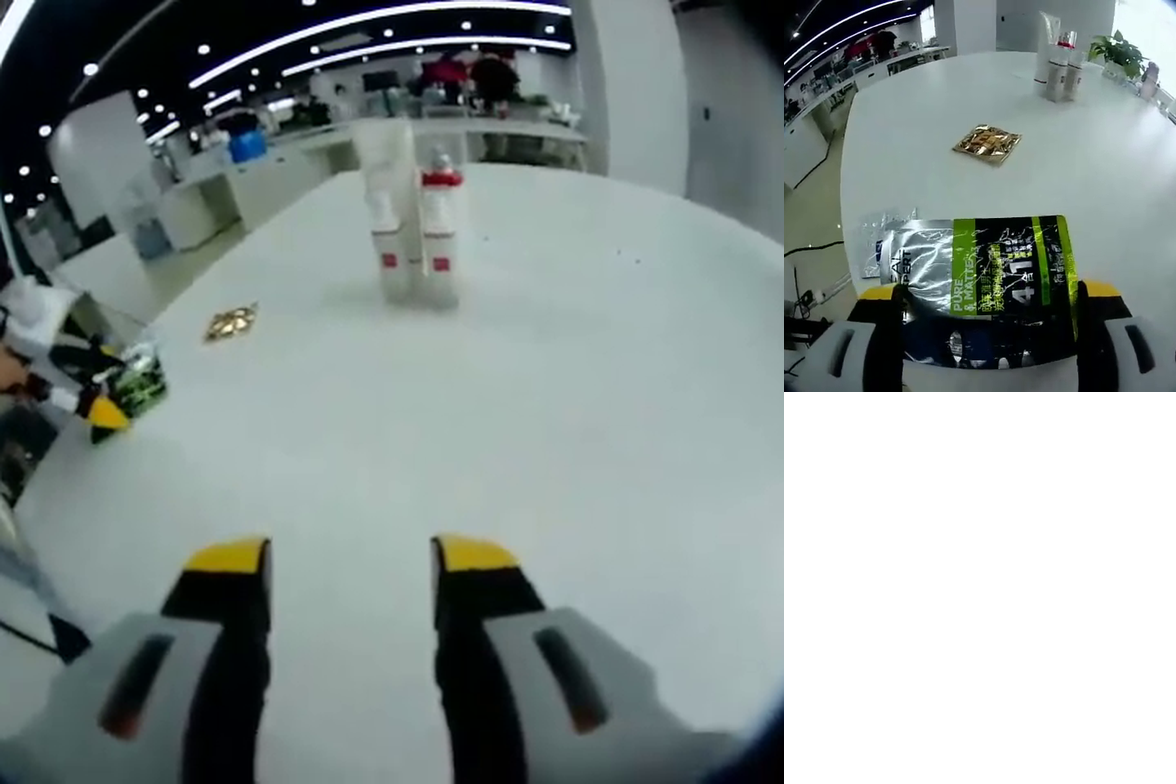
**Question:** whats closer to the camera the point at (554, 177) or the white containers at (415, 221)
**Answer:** white containers at (415, 221)

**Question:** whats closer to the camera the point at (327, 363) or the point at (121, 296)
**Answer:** point at (327, 363)

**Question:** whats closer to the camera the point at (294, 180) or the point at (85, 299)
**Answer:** point at (85, 299)

